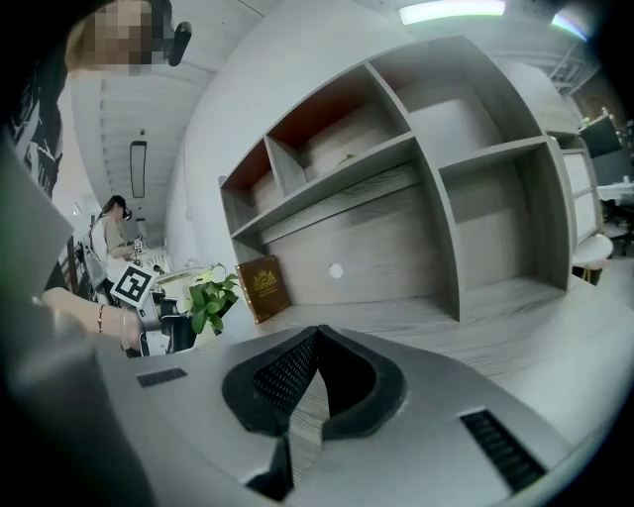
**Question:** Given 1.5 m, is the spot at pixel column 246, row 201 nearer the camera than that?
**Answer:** yes

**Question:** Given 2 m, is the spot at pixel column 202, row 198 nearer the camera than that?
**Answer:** yes

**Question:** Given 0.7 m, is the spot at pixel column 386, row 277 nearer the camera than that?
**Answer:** yes

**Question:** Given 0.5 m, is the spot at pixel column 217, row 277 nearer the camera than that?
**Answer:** yes

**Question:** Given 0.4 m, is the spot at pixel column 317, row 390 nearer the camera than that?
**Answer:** yes

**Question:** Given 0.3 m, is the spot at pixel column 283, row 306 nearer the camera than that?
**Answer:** no

